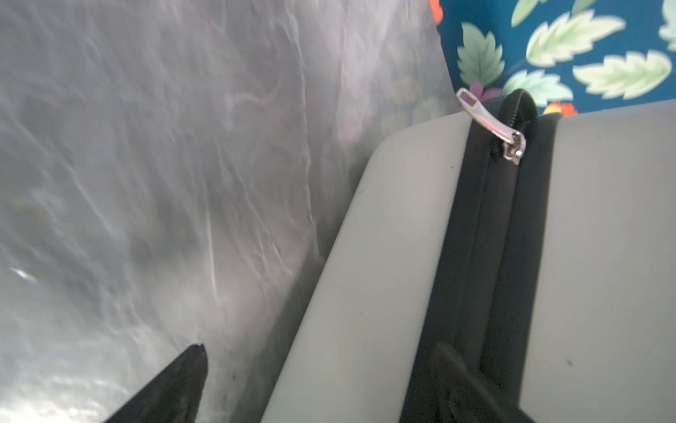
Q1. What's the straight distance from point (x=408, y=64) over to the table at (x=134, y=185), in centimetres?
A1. 26 centimetres.

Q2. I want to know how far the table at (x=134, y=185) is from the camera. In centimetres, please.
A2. 11 centimetres.

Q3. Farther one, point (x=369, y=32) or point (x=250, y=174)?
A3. Point (x=369, y=32).

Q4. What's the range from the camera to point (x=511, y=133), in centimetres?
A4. 12 centimetres.

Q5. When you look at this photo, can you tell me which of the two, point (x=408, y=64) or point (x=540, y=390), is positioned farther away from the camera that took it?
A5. Point (x=408, y=64).

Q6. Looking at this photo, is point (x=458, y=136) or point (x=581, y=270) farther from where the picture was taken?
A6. Point (x=458, y=136).

